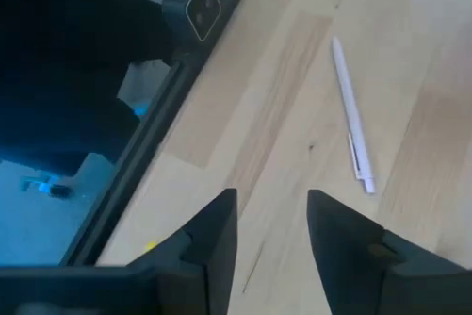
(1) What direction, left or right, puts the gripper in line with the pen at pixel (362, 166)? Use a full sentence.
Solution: The pen lies to the gripper's right.
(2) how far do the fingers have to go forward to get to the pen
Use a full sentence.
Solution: In the gripper's forward direction, the gap from the tips to the pen measures 122 millimetres.
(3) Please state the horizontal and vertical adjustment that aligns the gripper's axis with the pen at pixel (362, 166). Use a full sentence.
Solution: To line the gripper up with the pen at pixel (362, 166) in its own frame, it should move 81 millimetres right and 35 millimetres down.
